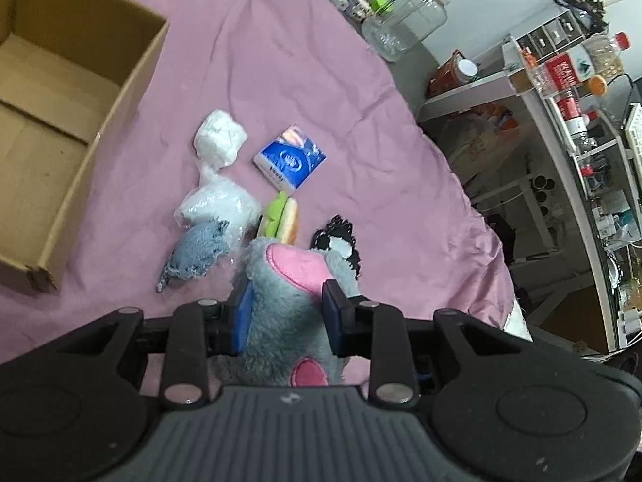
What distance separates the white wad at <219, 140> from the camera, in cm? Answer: 29.9
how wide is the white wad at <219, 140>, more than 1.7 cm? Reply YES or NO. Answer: YES.
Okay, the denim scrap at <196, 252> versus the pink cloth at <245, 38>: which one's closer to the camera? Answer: denim scrap
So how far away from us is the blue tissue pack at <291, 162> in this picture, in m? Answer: 0.357
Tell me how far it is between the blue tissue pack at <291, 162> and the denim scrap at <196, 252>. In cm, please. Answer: 15.5
